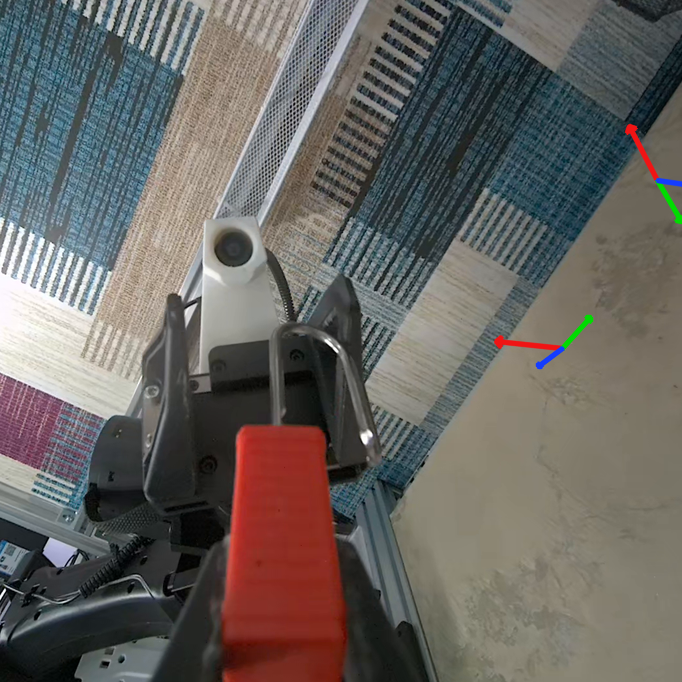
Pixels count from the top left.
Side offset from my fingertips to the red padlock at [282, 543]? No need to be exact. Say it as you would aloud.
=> one millimetre to the right
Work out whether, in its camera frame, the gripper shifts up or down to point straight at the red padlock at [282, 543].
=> up
